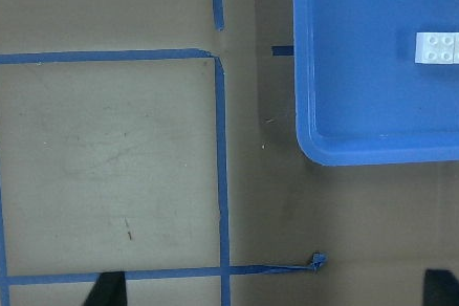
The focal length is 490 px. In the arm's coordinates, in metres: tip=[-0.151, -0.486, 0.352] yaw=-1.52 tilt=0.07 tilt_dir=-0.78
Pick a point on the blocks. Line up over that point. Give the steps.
Blocks: at (452, 47)
Spot straight below the gripper: (236, 133)
Error right in the image: about 0.223 m
Error up in the image: about 0.086 m
Image right, in the arm's axes = (cos(yaw), sin(yaw)) = (cos(-1.52), sin(-1.52)) = (0.051, -0.999)
Image up, in the arm's axes = (-sin(yaw), cos(yaw)) = (0.999, 0.051)
Move = error right * image right + error up * image up = 0.223 * (0.051, -0.999) + 0.086 * (0.999, 0.051) = (0.097, -0.218) m
Goal = tip + move = (-0.151, -0.486) + (0.097, -0.218) = (-0.054, -0.704) m
Length of the move = sqrt(0.097^2 + (-0.218)^2) = 0.239 m
Lined up to begin with (within 0.02 m)? 0.239 >= 0.02, so no
